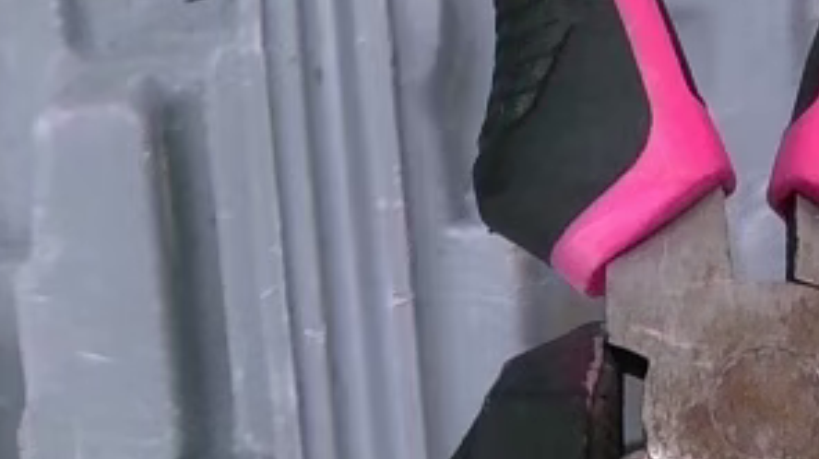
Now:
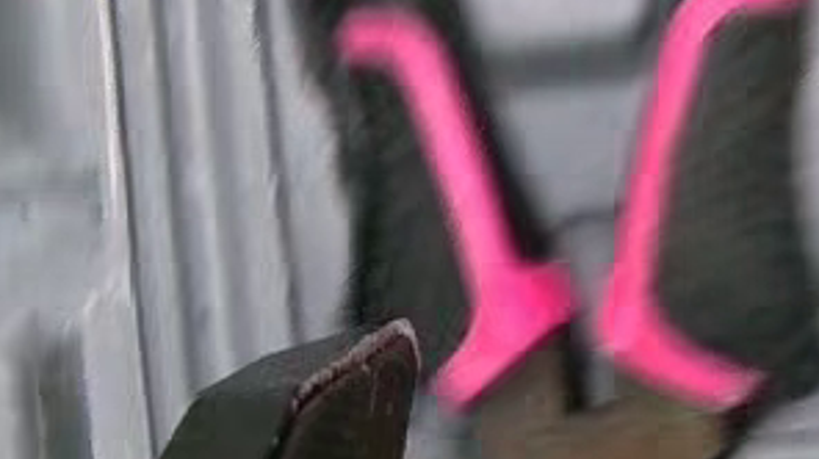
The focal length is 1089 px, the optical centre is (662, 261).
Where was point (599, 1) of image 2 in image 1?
out of view
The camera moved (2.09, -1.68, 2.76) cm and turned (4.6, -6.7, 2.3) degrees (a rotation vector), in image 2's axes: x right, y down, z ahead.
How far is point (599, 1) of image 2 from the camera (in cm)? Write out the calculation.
In image 1: out of view, so can't triangulate
Depth ≈ 11.8 cm
